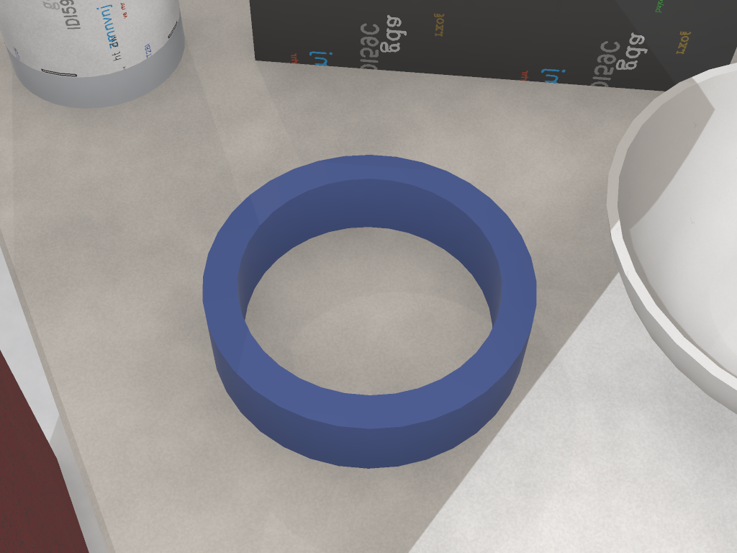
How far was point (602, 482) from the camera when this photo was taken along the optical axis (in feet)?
0.94

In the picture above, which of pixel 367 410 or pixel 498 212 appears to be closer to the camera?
pixel 367 410

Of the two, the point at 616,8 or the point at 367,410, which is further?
the point at 616,8

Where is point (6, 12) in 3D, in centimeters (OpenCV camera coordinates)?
(-12.0, -8.7, 34.1)

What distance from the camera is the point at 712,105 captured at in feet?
1.06

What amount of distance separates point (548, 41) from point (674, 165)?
0.231ft

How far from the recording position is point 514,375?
29.3 cm

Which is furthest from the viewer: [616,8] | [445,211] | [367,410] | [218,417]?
[616,8]

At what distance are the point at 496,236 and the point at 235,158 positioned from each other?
0.331 feet

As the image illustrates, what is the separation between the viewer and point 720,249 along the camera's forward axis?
330 millimetres

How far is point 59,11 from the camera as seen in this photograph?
0.33 metres

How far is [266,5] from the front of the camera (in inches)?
14.20

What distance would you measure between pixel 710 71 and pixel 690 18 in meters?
0.04

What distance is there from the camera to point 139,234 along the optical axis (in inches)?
13.19

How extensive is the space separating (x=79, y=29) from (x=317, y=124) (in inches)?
3.37

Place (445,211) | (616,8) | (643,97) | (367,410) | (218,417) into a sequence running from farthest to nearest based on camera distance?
(643,97), (616,8), (445,211), (218,417), (367,410)

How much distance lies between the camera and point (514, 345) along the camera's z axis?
0.28 meters

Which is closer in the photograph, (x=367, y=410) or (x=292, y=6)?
(x=367, y=410)

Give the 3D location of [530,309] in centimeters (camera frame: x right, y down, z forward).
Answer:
(4.6, 0.9, 29.1)

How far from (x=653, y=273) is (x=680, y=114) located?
5.0 centimetres

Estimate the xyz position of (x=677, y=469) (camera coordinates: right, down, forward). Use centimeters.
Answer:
(8.7, 5.4, 29.0)

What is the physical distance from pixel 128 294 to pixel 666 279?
16.6cm

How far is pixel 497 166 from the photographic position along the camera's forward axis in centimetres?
35.5
